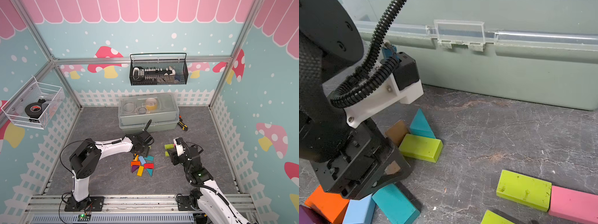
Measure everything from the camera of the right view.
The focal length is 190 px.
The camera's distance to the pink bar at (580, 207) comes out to 8 inches.
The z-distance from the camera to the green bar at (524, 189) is 9 inches.
